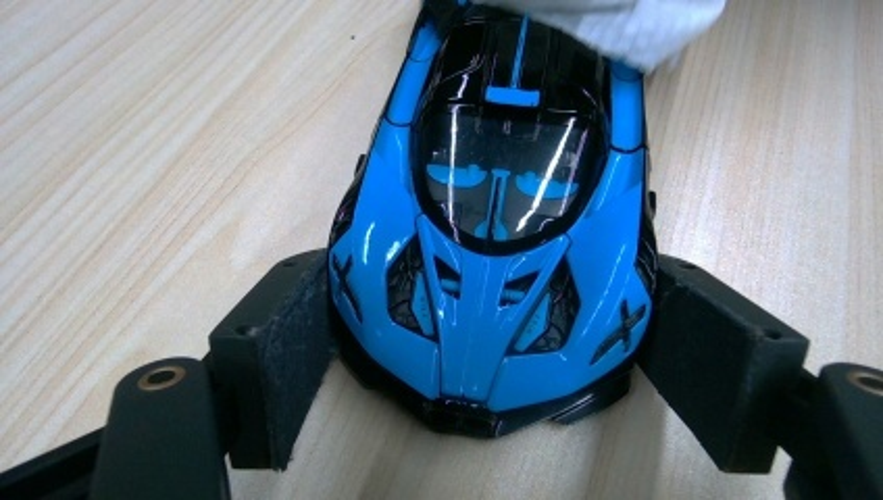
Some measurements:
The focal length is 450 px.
(1) Counting pixel columns from the left edge, does the blue toy car sit in a higher-numbered column than the white wipe? Format: JSON
Solution: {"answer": "no"}
(2) Suppose the white wipe got nudged directly away from the blue toy car. Would it move to the left or right in the image? Format: JSON
Solution: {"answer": "right"}
(3) If a loop walks image rows from top to bottom, which of the blue toy car or the white wipe does it hit last? Format: JSON
Solution: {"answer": "the blue toy car"}
